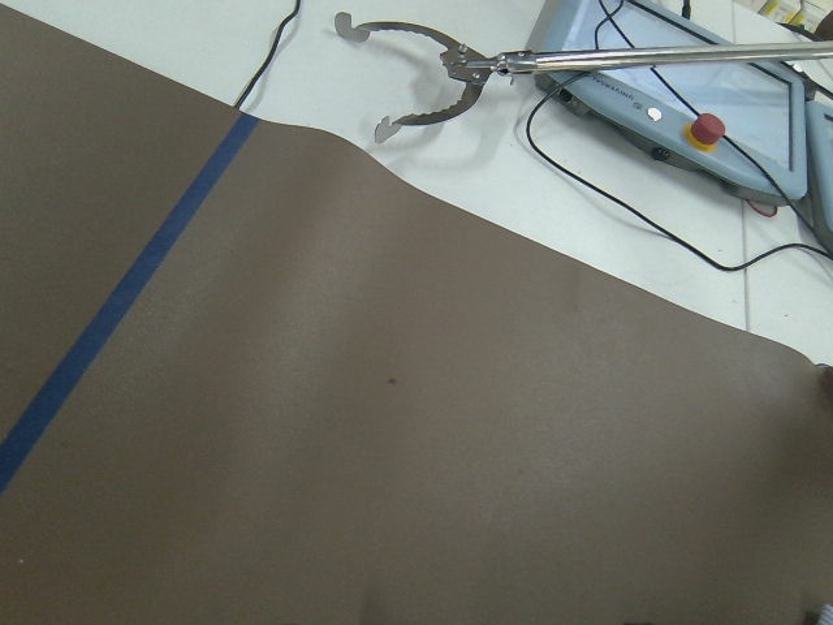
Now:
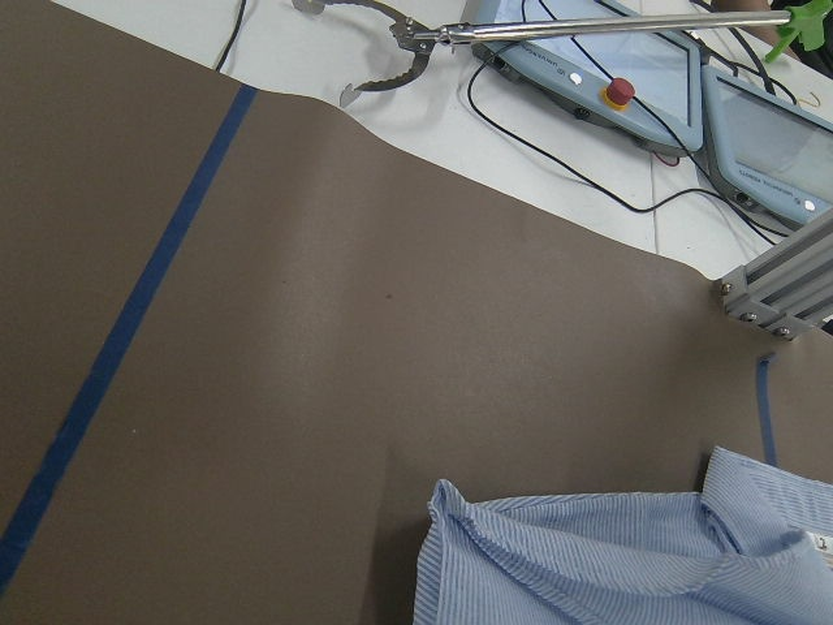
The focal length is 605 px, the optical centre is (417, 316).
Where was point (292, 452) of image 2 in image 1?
[230, 597]
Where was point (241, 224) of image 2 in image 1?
[212, 283]
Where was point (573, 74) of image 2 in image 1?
[652, 109]
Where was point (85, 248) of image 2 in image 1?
[9, 309]
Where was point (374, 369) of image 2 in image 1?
[359, 479]
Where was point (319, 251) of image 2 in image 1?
[307, 320]
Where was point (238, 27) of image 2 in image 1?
[272, 56]
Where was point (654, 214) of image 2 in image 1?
[744, 273]
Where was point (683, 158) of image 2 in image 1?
[783, 207]
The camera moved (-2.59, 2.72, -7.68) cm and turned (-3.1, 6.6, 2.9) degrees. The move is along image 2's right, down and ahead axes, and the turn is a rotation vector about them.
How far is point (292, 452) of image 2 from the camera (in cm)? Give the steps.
In image 1: (230, 597)
Lens distortion: small
With the camera's turn undone = (230, 597) rotated by (3.1, -6.6, -2.9) degrees = (170, 580)
Disparity in y = 580 - 452 = 128 px
Pixels from centre = 580 - 316 = 264 px
Depth = (focal length · move down - pixels from centre · move ahead) / disparity = (605 · 2.72 - 264 · (-7.68)) / 128 = (1645.6 - (-2027.52)) / 128 = 3673.12 / 128 = 28.7 cm
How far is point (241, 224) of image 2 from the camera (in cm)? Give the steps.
In image 1: (212, 283)
Lens distortion: small
With the camera's turn undone = (212, 283) rotated by (3.1, -6.6, -2.9) degrees = (127, 260)
Disparity in x = 127 - 241 = -114 px
Pixels from centre = 127 - 417 = -290 px
Depth = (focal length · move right - pixels from centre · move ahead) / disparity = (605 · (-2.59) - (-290) · (-7.68)) / (-114) = (-1566.95 - 2227.2) / (-114) = -3794.15 / (-114) = 33.3 cm
